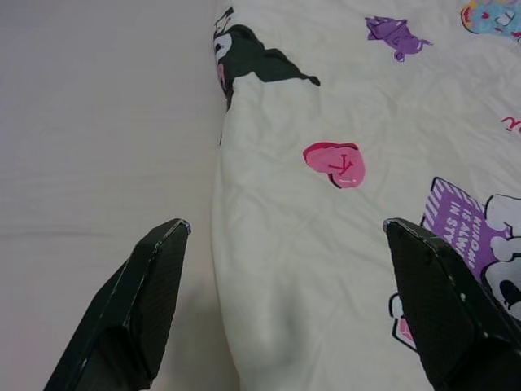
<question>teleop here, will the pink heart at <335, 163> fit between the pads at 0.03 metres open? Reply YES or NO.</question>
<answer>NO.</answer>
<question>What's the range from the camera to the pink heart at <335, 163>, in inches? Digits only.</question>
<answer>14.6</answer>
